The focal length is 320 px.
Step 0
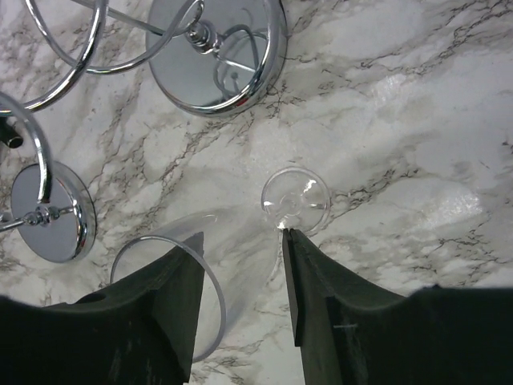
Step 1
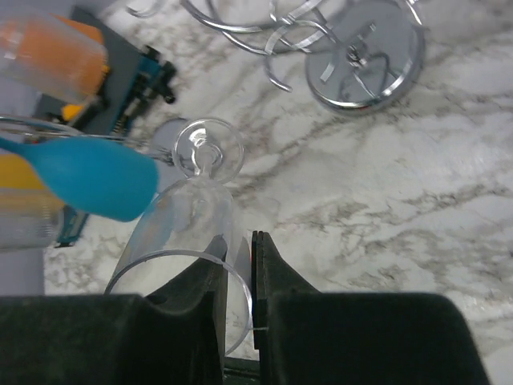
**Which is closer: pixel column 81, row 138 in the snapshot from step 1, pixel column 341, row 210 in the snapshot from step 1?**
Pixel column 81, row 138 in the snapshot from step 1.

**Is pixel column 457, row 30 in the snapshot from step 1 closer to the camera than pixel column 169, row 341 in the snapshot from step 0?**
No.

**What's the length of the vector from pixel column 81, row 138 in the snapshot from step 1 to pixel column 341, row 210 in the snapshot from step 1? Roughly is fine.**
About 310 mm.

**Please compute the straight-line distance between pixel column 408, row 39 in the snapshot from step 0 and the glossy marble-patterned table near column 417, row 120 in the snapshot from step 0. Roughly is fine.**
About 65 mm.

